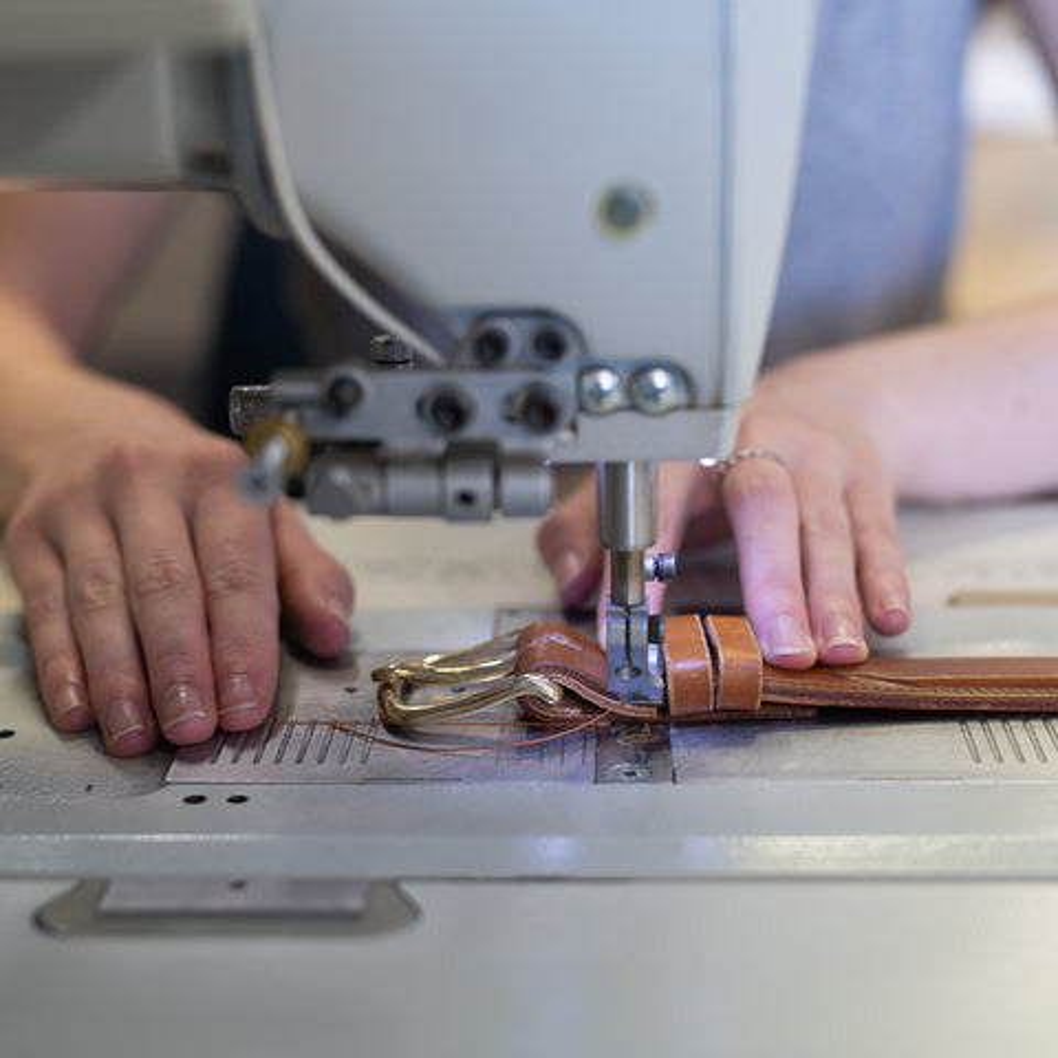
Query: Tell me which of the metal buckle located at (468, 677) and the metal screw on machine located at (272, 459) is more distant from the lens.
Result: The metal buckle.
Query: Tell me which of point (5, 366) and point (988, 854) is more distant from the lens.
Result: Point (5, 366).
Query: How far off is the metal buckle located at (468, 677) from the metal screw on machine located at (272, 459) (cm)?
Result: ~13.4 centimetres.
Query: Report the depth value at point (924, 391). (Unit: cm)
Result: ~89.5 centimetres.
